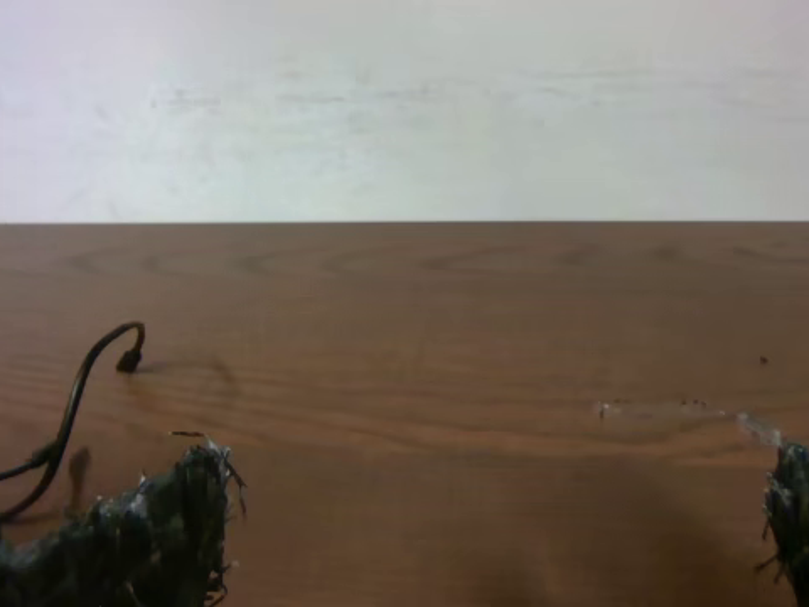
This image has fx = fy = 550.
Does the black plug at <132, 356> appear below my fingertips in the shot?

No.

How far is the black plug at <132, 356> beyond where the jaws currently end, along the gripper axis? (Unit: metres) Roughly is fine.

0.29

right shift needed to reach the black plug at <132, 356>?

No.

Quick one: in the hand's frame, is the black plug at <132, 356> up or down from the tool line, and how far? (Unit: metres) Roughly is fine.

0.14 down

